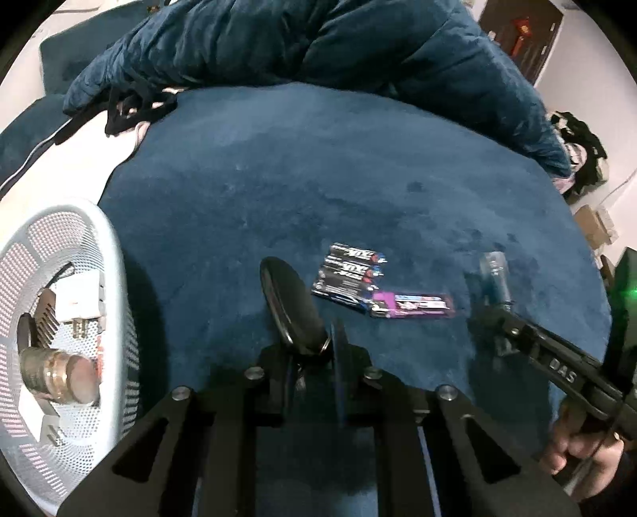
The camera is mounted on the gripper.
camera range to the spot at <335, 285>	188 millimetres
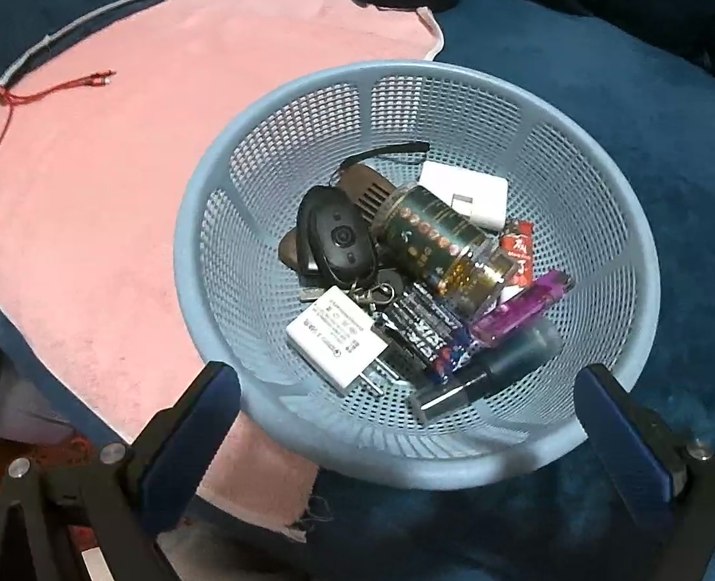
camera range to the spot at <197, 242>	182 millimetres
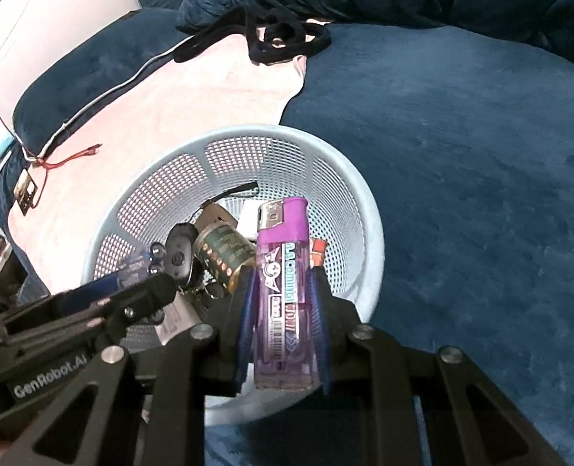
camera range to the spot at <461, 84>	342 millimetres
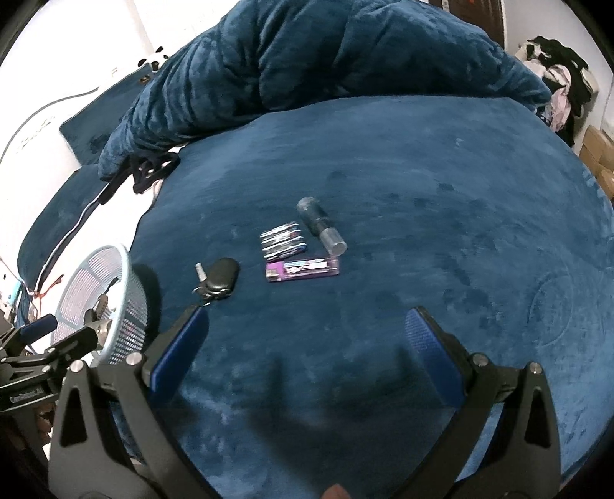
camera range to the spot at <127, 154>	616 millimetres
